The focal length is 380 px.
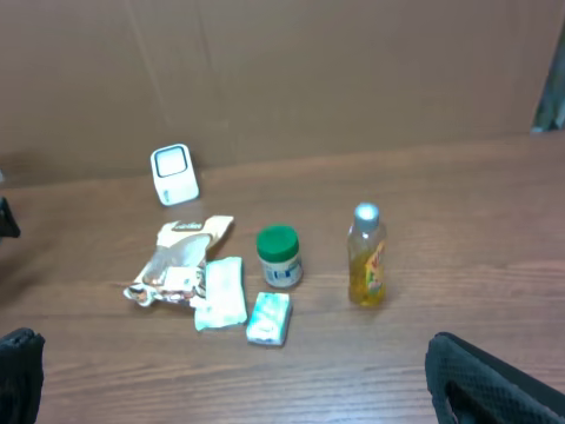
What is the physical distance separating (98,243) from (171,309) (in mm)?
282

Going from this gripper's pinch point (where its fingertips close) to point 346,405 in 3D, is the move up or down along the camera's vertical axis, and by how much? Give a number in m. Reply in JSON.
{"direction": "down", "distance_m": 0.201}

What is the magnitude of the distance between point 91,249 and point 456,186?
744mm

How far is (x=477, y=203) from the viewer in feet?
2.373

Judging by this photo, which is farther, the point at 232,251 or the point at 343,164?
the point at 343,164

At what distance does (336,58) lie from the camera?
78.2cm

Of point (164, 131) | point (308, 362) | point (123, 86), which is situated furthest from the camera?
point (164, 131)

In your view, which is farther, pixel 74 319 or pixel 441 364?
pixel 74 319

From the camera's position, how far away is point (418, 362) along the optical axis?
505 mm

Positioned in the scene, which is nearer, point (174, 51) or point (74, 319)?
point (74, 319)

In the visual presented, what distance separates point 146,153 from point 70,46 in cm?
29.4

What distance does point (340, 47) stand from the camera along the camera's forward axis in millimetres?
768

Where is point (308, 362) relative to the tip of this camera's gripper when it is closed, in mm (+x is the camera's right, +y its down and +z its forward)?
(45, 168, 426)

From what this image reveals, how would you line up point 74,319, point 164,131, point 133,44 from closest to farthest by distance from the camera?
point 74,319 < point 133,44 < point 164,131

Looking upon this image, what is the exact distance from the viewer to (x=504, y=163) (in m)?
0.803

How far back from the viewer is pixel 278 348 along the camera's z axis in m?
0.543

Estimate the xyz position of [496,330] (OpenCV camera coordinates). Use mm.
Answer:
(278, 155, 527)

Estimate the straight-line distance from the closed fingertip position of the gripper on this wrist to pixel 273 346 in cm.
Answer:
47.8

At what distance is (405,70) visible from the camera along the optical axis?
791mm

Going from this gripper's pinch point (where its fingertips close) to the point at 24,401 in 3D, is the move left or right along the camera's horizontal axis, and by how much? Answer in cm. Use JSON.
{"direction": "left", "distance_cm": 4.9}

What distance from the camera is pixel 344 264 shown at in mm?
649

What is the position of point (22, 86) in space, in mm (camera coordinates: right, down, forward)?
(-624, -302, 854)

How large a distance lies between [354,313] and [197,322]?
0.238 meters

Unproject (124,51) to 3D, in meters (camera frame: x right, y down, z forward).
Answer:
(-0.340, -0.346, 0.787)

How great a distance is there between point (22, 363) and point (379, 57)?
32.08 inches

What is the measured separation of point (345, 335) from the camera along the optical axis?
21.52 inches

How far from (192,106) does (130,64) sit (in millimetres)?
161
